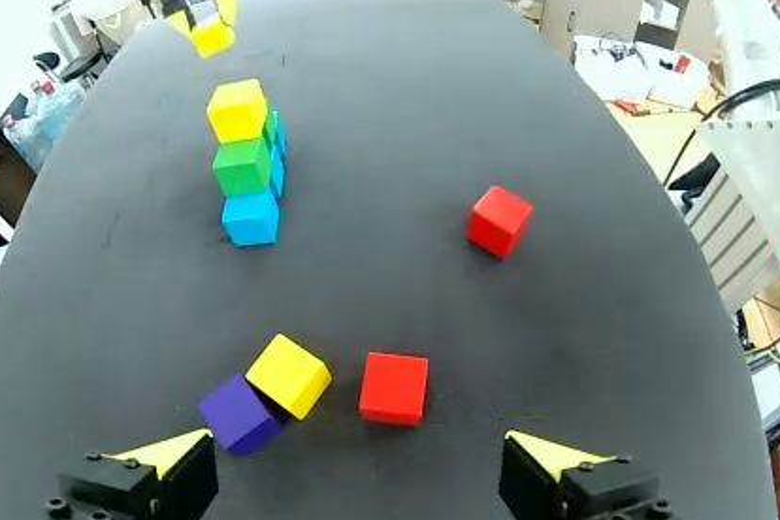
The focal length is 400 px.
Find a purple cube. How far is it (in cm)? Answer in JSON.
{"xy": [236, 415], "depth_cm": 18.8}
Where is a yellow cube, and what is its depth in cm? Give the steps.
Pixel: (291, 377)
Edges: (272, 400), (307, 351)
Apparent size = sqrt((307 - 272)^2 + (400 - 351)^2) = 60 px
Physical size: about 3.1 cm
Distance from the camera = focal length * physical size / apparent size = 400 * 3.1 / 60 = 20.7 cm
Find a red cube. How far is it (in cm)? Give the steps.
Pixel: (396, 379)
Edges: (361, 385), (425, 392)
Apparent size = sqrt((425 - 361)^2 + (392 - 385)^2) = 64 px
Physical size: about 3.1 cm
Distance from the camera = focal length * physical size / apparent size = 400 * 3.1 / 64 = 19.4 cm
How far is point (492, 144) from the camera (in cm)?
30.5
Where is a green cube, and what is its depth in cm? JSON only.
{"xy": [245, 161], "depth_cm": 23.5}
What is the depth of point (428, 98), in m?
0.343
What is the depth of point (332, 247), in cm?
26.8
